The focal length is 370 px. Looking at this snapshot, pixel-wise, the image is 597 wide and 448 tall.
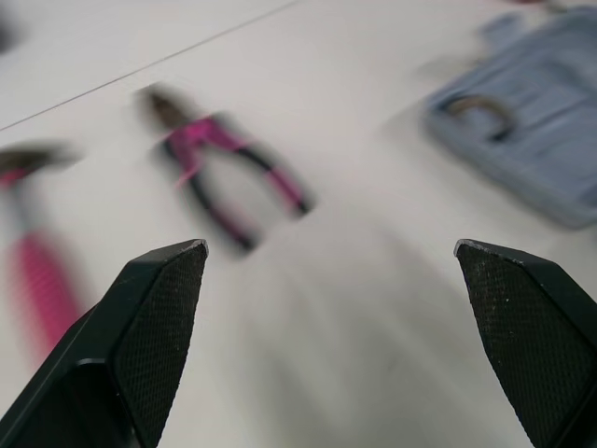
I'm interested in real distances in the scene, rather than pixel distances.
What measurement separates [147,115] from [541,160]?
0.257 m

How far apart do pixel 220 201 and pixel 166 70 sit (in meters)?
0.144

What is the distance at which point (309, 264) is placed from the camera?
0.621 ft

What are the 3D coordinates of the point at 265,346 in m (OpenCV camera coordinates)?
(-0.015, 0.055, 0.164)

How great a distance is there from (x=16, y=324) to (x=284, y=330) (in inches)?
4.94

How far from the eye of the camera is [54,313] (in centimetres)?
17.1

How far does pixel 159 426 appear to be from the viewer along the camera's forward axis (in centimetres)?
6.9

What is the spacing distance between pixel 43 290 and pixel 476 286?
0.191 m

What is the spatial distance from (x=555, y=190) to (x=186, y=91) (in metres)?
0.248

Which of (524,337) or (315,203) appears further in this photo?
(315,203)

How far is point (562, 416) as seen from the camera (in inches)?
2.44

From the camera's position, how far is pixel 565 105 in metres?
0.241

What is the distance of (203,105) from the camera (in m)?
0.259

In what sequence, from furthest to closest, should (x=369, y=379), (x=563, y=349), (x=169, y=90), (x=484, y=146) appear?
(x=169, y=90), (x=484, y=146), (x=369, y=379), (x=563, y=349)

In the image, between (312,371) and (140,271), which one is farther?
(312,371)

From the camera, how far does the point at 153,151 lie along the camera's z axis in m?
0.236

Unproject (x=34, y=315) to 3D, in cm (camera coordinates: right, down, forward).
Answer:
(-12.5, 4.4, 17.0)

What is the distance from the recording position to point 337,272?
0.187 m

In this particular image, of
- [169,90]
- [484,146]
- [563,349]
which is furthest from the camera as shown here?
[169,90]

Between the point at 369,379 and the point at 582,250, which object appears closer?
the point at 369,379

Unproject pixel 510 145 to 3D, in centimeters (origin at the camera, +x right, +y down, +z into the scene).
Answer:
(13.0, -4.8, 22.3)

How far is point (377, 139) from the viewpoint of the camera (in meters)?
0.236
